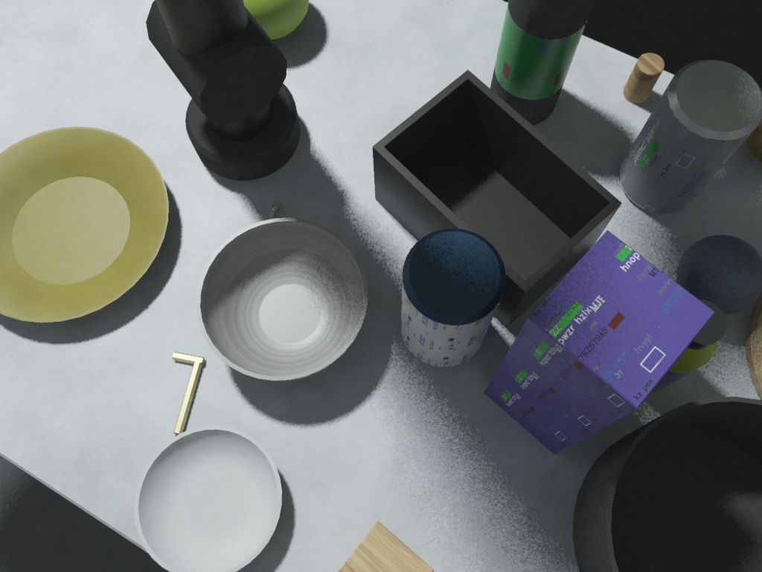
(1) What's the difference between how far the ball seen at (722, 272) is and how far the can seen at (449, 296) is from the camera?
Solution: around 0.070 metres
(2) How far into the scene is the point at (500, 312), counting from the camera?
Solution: around 0.549 metres
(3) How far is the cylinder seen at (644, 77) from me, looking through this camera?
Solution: around 0.598 metres
